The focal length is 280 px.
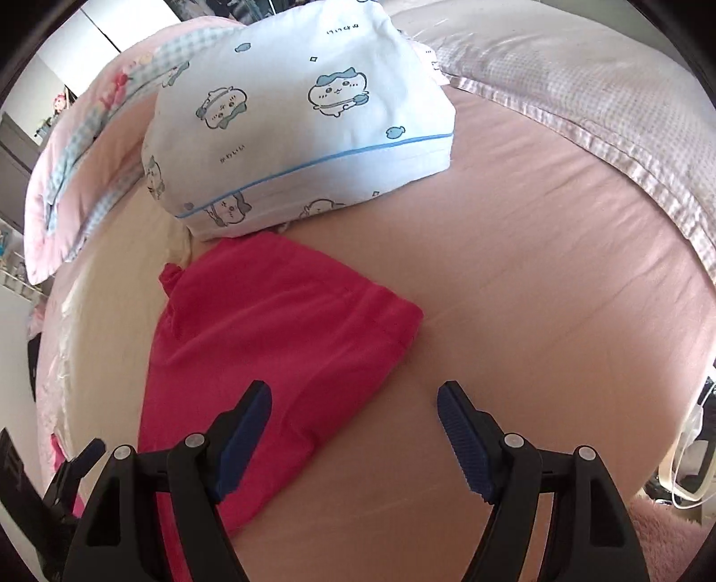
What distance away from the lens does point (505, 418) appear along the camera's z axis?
0.409 feet

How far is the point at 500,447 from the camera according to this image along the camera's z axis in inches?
2.65

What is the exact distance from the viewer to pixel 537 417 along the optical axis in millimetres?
119

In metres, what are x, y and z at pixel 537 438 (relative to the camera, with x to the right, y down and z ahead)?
(0.095, 0.068, 0.114)

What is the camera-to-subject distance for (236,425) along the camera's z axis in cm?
7.7

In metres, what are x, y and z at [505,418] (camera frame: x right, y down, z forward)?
(0.077, 0.057, 0.125)

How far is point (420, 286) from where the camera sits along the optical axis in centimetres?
16.5

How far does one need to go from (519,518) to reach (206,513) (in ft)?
0.225

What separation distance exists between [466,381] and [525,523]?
4.05 inches

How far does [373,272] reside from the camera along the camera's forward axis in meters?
0.176

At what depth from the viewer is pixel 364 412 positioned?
14.6 cm

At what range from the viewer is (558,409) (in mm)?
116

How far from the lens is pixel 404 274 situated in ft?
0.560

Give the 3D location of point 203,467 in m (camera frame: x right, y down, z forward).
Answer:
(-0.042, 0.043, 0.058)
